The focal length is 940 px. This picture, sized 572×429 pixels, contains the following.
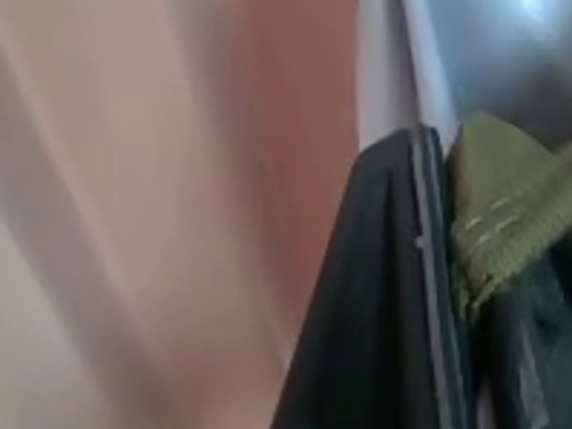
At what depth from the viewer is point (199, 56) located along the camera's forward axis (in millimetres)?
748

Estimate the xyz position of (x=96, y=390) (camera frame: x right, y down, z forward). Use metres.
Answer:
(-0.166, 0.154, 0.843)

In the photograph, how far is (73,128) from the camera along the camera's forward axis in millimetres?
744

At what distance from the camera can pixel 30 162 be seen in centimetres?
72.3

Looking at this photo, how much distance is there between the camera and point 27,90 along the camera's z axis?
2.326 ft

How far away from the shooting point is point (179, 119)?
77.3 cm

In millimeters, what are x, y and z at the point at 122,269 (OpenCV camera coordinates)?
(-143, 47, 836)

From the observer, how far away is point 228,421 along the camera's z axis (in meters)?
1.01

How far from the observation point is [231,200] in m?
0.84

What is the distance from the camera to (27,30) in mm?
689

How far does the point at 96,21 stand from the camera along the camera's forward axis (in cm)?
70.5

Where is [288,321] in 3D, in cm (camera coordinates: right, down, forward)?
(0.3, 10.8, 96.3)
